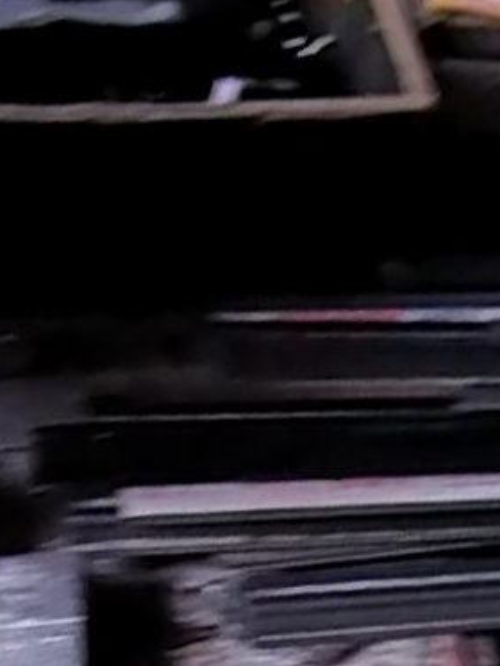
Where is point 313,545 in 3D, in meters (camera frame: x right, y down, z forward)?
(0.039, 0.133, 0.628)

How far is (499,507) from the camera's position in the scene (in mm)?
644

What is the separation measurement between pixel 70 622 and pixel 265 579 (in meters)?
0.135

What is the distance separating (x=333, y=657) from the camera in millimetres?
612

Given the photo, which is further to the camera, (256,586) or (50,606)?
(256,586)

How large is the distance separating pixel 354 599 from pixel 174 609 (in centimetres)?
11.3

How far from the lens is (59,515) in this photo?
60.5cm

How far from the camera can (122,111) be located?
24.48 inches

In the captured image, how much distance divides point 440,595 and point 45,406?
0.290m

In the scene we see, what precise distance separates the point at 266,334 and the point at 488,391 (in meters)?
0.159

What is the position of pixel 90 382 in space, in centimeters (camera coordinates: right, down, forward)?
(-11.1, 3.5, 69.8)

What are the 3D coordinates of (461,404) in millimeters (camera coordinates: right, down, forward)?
(142, 49, 686)

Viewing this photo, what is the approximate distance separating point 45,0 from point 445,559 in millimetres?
432

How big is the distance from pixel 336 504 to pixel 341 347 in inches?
5.32

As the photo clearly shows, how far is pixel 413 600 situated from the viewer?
2.083 ft

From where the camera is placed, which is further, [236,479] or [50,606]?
[236,479]

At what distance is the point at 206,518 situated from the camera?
2.001ft

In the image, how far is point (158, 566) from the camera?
61.4 centimetres

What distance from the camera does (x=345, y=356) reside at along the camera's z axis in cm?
72.0

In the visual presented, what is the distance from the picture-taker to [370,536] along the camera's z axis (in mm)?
632
